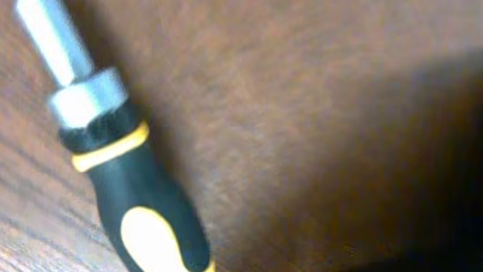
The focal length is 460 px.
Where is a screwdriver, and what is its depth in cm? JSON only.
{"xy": [147, 212], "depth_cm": 13.8}
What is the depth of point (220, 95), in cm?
16.6
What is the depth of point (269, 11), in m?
0.163
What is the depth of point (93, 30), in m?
0.141
